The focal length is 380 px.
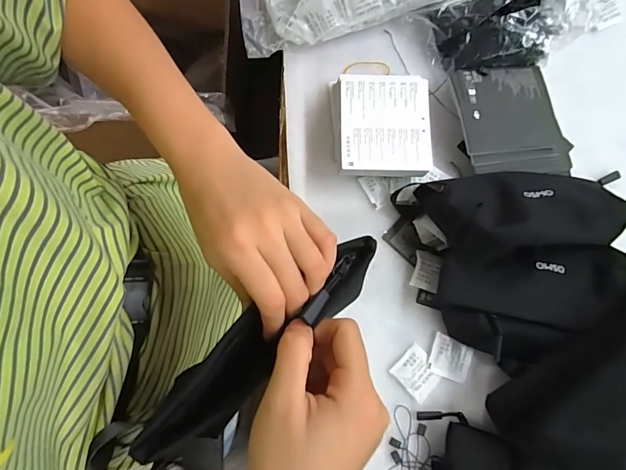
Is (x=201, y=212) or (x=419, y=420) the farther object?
(x=419, y=420)

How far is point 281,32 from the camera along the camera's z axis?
43.4 cm

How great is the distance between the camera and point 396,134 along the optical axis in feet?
1.300

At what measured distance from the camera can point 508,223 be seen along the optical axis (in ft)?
1.152

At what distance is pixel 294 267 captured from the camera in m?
0.223

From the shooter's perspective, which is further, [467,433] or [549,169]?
[549,169]

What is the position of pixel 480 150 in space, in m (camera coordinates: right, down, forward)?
(0.175, -0.089, 0.417)

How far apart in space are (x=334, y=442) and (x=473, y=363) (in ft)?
0.850

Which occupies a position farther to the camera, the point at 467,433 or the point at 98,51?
the point at 467,433

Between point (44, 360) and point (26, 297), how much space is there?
43 millimetres

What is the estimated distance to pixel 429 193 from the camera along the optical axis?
393 mm

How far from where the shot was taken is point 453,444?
14.21 inches

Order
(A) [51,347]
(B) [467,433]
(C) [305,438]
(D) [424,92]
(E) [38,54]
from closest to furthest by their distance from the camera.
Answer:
1. (C) [305,438]
2. (A) [51,347]
3. (E) [38,54]
4. (B) [467,433]
5. (D) [424,92]

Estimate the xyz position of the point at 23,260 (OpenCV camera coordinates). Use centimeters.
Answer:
(-16.7, 1.4, 20.4)

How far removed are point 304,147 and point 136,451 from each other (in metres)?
0.328

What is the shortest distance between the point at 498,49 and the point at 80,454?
0.549 meters

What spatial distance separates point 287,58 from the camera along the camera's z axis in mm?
448

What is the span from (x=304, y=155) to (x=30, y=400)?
1.079 feet

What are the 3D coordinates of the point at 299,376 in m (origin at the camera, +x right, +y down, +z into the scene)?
(-0.008, 0.075, 0.201)

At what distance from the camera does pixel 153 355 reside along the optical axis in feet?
1.004

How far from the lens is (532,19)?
0.424m

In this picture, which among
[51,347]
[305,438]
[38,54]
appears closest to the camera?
[305,438]

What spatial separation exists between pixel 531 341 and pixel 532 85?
27.4cm
